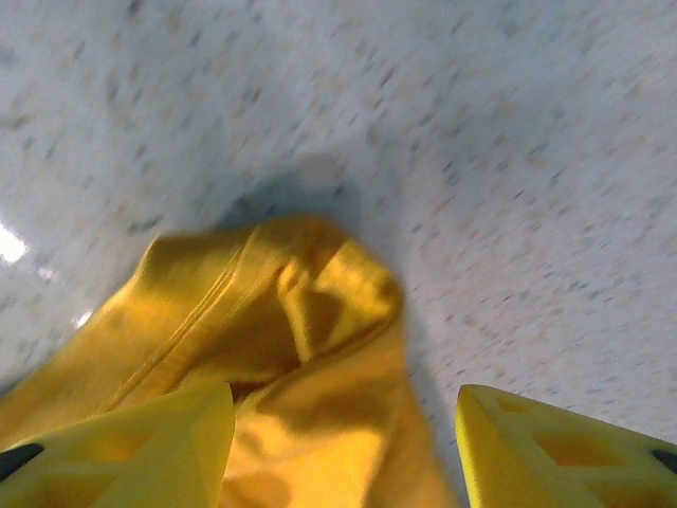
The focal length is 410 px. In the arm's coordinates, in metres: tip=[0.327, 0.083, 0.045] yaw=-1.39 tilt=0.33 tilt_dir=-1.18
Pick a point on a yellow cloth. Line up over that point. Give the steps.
Yellow cloth: at (278, 309)
Spot straight below the gripper: (324, 360)
Offset right in the image ≈ -0.009 m
Offset up in the image ≈ 0.011 m
Image right, in the arm's axes = (cos(yaw), sin(yaw)) = (cos(-1.39), sin(-1.39)) = (0.180, -0.984)
Image up, in the arm's axes = (-sin(yaw), cos(yaw)) = (0.984, 0.180)
Move = offset right × image right + offset up × image up = -0.009 × (0.180, -0.984) + 0.011 × (0.984, 0.180) = (0.009, 0.011) m
New position = tip + move = (0.327, 0.083) + (0.009, 0.011) = (0.336, 0.094) m
Length of the move = √(0.009² + 0.011²) = 0.014 m
Already lined up (within 0.02 m)? 0.014 < 0.02, so yes
